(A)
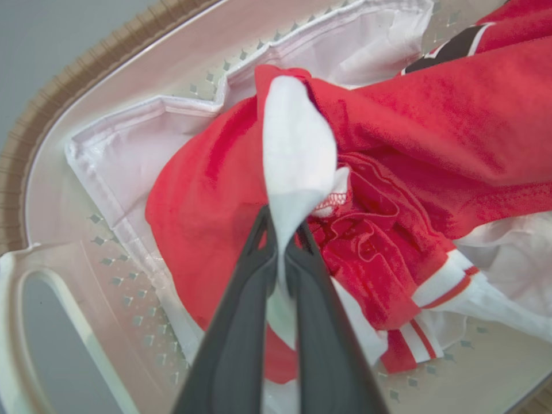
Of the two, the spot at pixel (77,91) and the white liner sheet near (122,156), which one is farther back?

The white liner sheet near (122,156).

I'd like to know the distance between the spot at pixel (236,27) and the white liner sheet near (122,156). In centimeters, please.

Approx. 10.5 centimetres.

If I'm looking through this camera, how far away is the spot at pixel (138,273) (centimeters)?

Approx. 17.6 centimetres.

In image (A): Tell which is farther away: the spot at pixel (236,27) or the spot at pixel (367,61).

The spot at pixel (367,61).

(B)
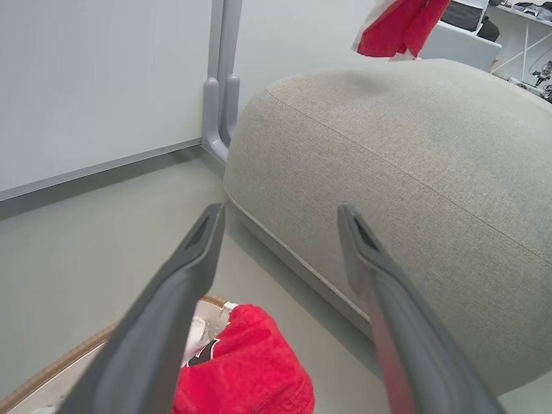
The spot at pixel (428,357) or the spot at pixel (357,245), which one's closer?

The spot at pixel (428,357).

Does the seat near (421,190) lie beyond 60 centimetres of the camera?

No.

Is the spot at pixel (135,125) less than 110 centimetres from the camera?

Yes.

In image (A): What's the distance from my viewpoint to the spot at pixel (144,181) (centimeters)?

Approx. 18.3 centimetres.

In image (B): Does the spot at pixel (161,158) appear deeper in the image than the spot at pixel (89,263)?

Yes.

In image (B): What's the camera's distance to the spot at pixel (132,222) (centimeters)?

Approx. 59.4 centimetres.

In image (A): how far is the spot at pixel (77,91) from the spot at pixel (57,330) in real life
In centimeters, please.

Approx. 18.4 centimetres.

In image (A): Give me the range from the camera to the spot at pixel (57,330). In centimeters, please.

Approx. 20.6 centimetres.

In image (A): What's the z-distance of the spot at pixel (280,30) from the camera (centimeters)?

Approx. 18.6 centimetres.

